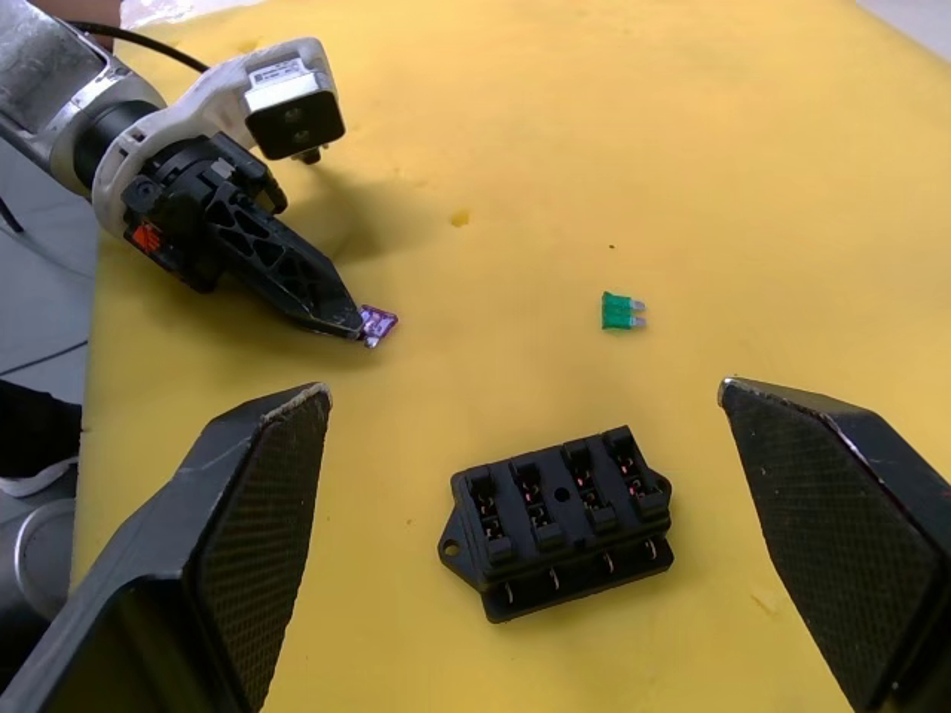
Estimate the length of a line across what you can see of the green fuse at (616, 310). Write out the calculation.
Physical span ≈ 1.8 cm
Edges: (602, 310), (642, 310)
Apparent span = 642 - 602 = 40 px
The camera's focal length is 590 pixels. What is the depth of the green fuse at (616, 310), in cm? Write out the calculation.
Depth = focal length * physical span / apparent span = 590 * 1.8 / 40 = 26.6 cm
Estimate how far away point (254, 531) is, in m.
0.07
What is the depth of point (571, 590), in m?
0.18
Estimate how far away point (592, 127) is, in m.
0.34
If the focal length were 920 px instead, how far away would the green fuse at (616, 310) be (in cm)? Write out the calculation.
Depth = focal length * physical span / apparent span = 920 * 1.8 / 40 = 41.4 cm
